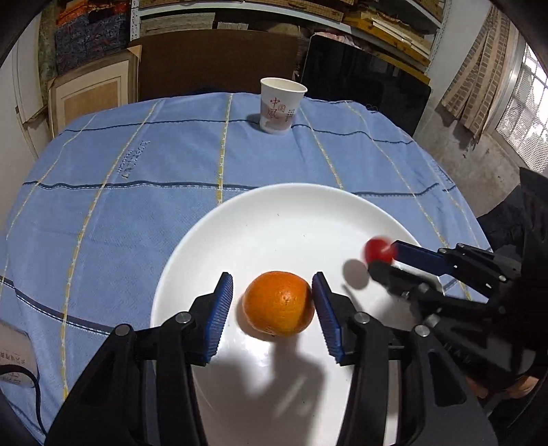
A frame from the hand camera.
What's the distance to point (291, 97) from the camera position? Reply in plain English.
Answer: Relative to the camera, point (291, 97) sits at a depth of 26.7 cm.
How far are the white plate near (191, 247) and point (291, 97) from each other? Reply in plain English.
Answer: The estimated distance from point (291, 97) to the white plate near (191, 247) is 25.4 cm.
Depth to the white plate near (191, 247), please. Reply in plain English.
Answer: The distance from the camera to the white plate near (191, 247) is 14.2 cm.
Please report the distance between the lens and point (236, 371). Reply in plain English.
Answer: From the lens, point (236, 371) is about 12.1 cm away.
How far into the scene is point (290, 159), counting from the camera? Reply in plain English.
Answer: As far as I can tell, point (290, 159) is 28.9 cm from the camera.
